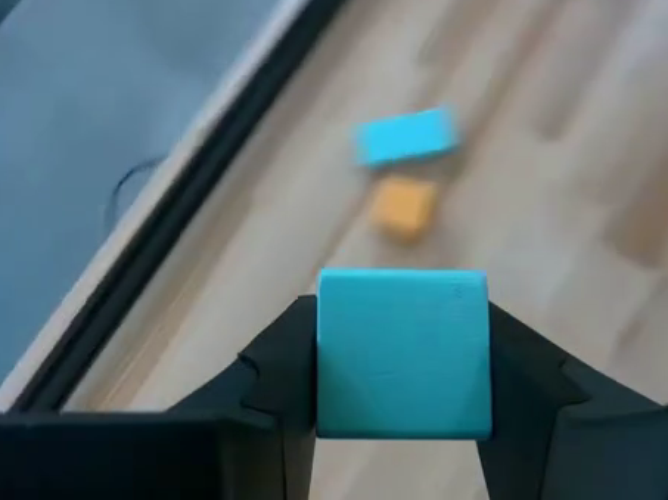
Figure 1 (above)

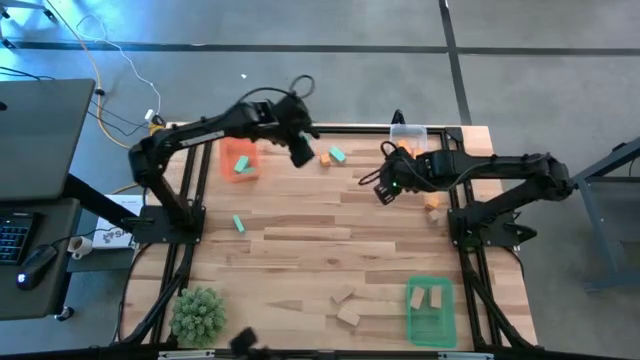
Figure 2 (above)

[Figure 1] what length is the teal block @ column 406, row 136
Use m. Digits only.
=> 0.066
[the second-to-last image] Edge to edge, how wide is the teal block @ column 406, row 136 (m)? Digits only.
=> 0.032
